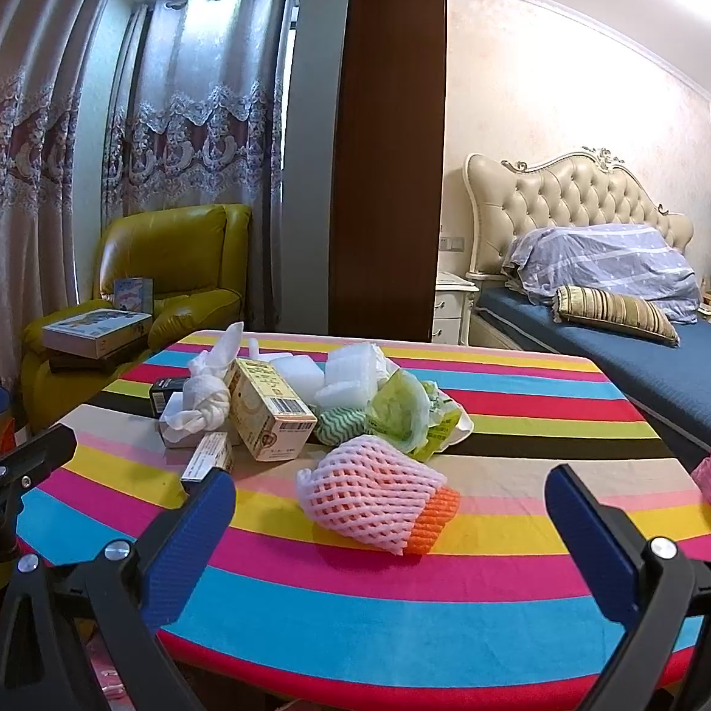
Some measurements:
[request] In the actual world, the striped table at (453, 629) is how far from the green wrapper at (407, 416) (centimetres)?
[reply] 19.5 cm.
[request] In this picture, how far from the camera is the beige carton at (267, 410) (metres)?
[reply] 0.311 m.
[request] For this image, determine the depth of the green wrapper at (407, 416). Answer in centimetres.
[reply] 34.5 cm.
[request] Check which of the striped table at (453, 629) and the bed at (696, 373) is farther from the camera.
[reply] The bed.
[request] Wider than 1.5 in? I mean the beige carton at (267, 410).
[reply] Yes.
